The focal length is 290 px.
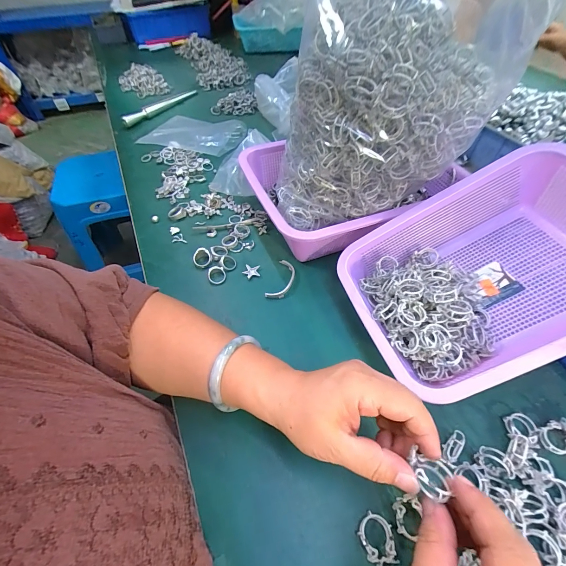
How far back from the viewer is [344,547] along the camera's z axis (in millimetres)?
231

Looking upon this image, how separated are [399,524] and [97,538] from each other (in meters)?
0.218

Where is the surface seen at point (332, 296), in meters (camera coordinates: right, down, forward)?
(0.066, 0.018, 0.384)

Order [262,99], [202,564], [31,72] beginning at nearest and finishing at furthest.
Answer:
[202,564], [262,99], [31,72]

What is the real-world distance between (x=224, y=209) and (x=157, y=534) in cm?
40.8

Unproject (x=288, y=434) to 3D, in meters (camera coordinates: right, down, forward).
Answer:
(0.004, 0.109, 0.209)

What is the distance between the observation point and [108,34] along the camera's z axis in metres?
0.907

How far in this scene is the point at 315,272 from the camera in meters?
0.406

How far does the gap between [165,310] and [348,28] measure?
301mm

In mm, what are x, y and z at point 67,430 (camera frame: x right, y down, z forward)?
(-120, 82, 161)

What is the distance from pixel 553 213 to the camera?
33.1 centimetres

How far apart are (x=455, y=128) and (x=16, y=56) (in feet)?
8.693

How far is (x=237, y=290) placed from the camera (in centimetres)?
38.7

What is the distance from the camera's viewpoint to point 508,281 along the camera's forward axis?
327mm

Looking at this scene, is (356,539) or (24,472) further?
(356,539)

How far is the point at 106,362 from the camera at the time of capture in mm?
233

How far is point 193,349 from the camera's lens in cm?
25.8

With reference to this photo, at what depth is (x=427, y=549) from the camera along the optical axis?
0.167 metres

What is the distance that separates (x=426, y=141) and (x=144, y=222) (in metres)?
0.401

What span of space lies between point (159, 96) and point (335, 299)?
0.711 meters

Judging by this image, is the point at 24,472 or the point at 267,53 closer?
the point at 24,472

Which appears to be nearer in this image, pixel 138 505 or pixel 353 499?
pixel 138 505

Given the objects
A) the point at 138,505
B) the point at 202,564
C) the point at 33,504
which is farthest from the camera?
the point at 202,564
